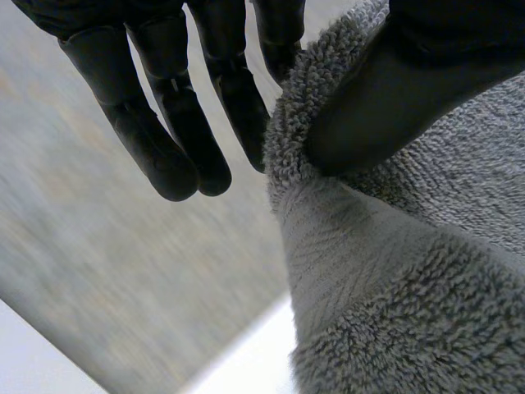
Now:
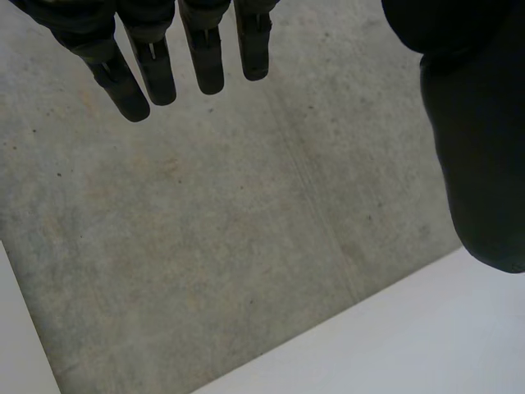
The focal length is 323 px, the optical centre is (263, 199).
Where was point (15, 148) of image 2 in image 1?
out of view
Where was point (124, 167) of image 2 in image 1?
[79, 147]
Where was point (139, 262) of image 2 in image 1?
[137, 246]
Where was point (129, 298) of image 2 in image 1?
[141, 285]
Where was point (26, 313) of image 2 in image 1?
[39, 334]
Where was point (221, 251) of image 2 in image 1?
[222, 208]
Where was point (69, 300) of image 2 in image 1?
[79, 307]
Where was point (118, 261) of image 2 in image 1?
[115, 252]
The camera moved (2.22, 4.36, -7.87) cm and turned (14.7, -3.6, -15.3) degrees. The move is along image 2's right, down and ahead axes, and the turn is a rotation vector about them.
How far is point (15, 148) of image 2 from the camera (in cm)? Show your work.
Match in image 1: out of view, so can't triangulate
Depth ~ 58.0 cm
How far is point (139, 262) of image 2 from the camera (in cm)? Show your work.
Match in image 1: (137, 246)
Lens distortion: small
Without the rotation = (137, 246) rotated by (-14.7, 3.6, 15.3) degrees = (134, 298)
Parallax in y = 298 - 262 = 36 px
Pixels from centre = 298 - 199 = 99 px
Depth = (focal length * move down - pixels from centre * move ahead) / parallax = (323 * 4.36 - 99 * (-7.87)) / 36 = (1408.28 - (-779.13)) / 36 = 2187.41 / 36 = 60.8 cm
